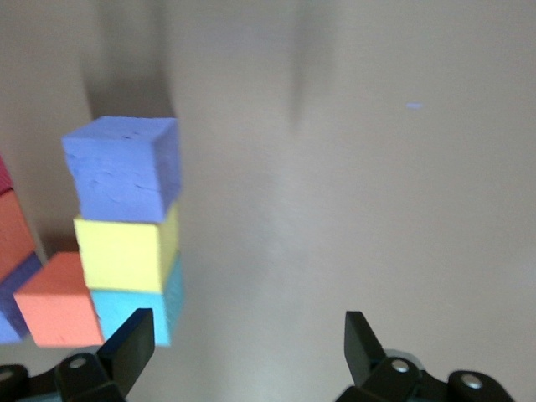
Prompt: Give me the depth of the yellow block at 127,255. (Unit: inches) A rough figure will do.
Response: 10 inches

Prompt: Estimate how far the yellow block at 127,255 sits to the left or right of the gripper tips. (Unit: inches) A rough figure will do.
Response: left 4 inches

Prompt: Along the gripper's pointing direction, how far is the fingertip plane from the purple block at 13,330, in inches? A rough figure will do.
Response: 4 inches

Prompt: left or right for the purple block at 13,330
Response: left

Prompt: In the wrist camera's image, what's the vertical gap between the purple block at 13,330 and the gripper's pointing direction, in inches? A rough figure will do.
Response: down 2 inches

Prompt: End effector frame, image vertical: up or down toward the yellow block at 127,255?
Response: up

